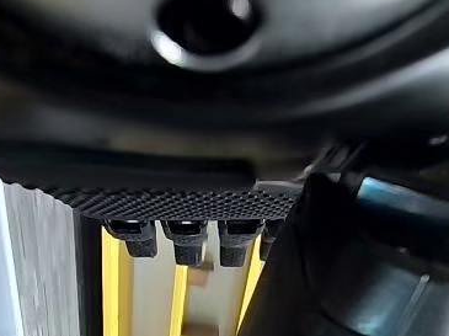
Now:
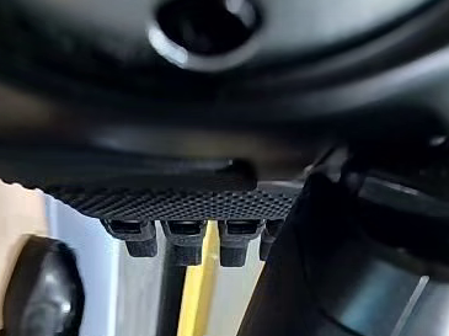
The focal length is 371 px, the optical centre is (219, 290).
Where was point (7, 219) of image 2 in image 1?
out of view
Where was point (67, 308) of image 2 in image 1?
out of view
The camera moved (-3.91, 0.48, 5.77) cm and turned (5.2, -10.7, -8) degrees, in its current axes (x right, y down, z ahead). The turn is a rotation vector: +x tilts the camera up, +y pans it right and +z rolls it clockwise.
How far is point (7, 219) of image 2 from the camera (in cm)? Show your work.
Same point in image 1: out of view, so can't triangulate
Estimated depth ≈ 35.3 cm
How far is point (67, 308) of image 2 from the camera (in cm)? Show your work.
Same point in image 1: out of view, so can't triangulate
Estimated depth ≈ 43.4 cm
